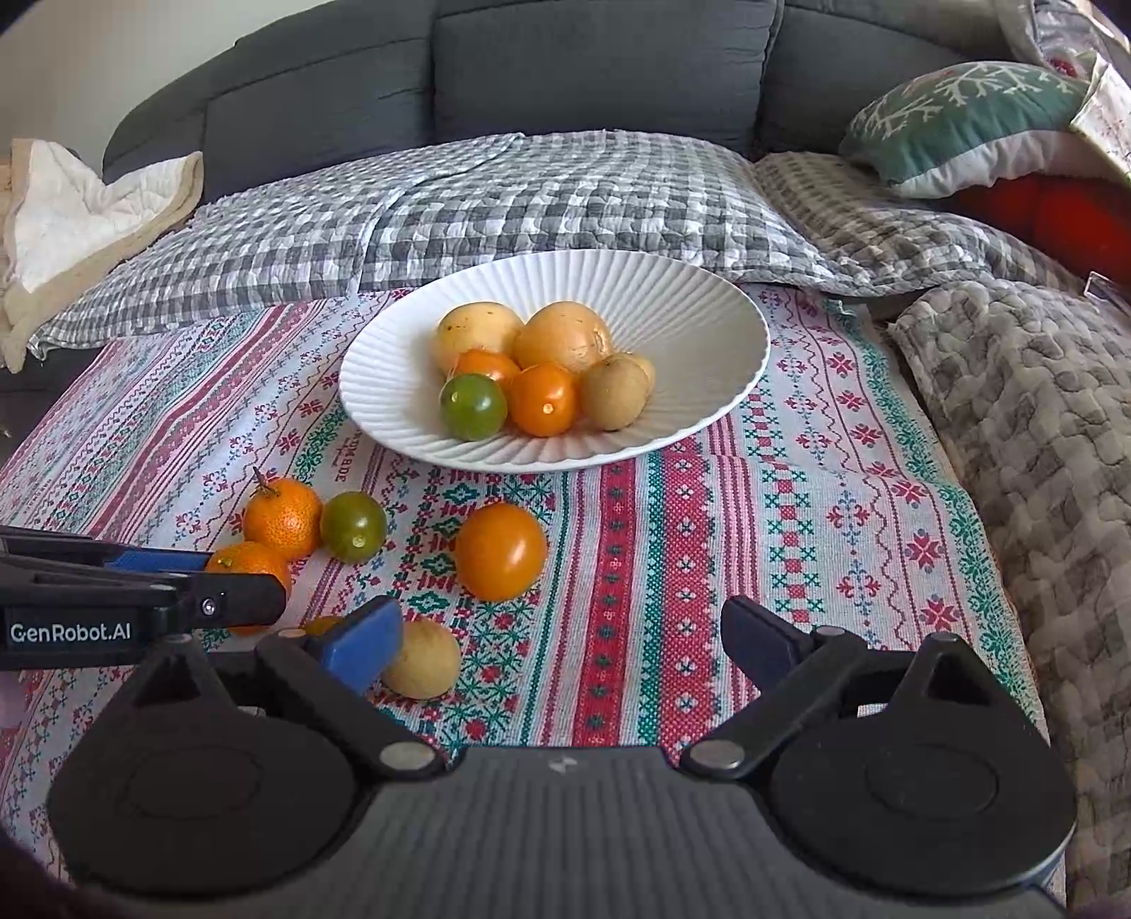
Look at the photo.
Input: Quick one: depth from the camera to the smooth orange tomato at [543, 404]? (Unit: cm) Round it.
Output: 20 cm
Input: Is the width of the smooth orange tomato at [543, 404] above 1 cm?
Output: yes
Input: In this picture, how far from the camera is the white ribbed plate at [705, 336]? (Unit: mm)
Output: 255 mm
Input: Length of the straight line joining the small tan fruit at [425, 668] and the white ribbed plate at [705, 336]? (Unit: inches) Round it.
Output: 8 in
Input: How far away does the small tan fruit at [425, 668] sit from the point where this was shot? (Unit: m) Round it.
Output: 0.15 m
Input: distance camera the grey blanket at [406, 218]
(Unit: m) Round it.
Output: 0.39 m
